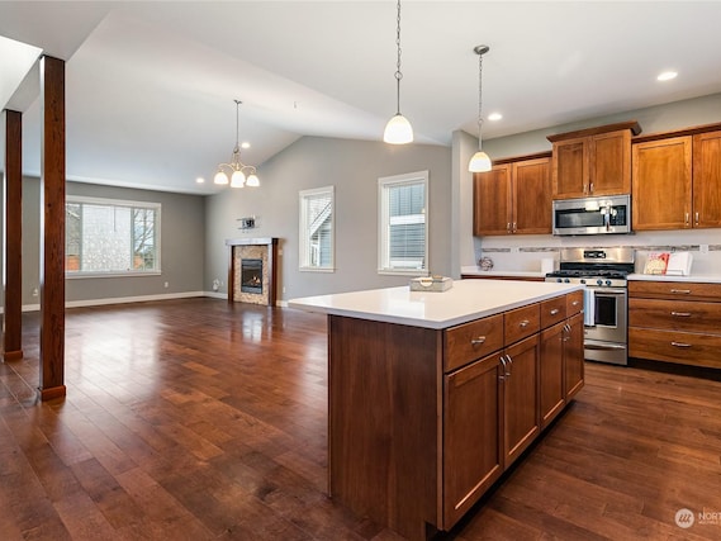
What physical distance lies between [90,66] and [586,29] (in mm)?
5323

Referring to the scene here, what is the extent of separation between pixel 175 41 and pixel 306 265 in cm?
476

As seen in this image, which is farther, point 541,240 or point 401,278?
point 401,278

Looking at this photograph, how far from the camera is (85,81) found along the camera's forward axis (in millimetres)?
5249

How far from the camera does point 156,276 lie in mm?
9712

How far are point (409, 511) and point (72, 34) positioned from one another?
3637 millimetres

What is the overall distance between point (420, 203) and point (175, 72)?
12.1ft

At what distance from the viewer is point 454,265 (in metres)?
5.08

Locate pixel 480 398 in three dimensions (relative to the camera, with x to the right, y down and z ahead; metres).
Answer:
(0.50, 0.54, 1.68)

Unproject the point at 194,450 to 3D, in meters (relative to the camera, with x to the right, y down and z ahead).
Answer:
(-0.95, 1.03, 2.30)

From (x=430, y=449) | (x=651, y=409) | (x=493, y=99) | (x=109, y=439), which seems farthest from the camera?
(x=493, y=99)

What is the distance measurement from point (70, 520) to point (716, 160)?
17.7 feet

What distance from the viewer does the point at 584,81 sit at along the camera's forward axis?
3.61 meters

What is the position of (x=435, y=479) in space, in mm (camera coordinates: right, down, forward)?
(275, 770, 1479)

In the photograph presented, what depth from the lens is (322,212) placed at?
7.78 metres

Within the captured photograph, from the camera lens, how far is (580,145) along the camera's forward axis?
14.5 ft

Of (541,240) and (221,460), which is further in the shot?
(541,240)

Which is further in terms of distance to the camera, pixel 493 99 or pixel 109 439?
pixel 493 99

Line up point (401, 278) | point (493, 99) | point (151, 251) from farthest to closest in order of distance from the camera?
point (151, 251) > point (401, 278) > point (493, 99)

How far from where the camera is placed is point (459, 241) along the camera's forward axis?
5061 millimetres

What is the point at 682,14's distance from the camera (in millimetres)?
2599

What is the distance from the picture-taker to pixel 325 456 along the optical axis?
2236 millimetres

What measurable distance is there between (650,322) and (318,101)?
4348 mm
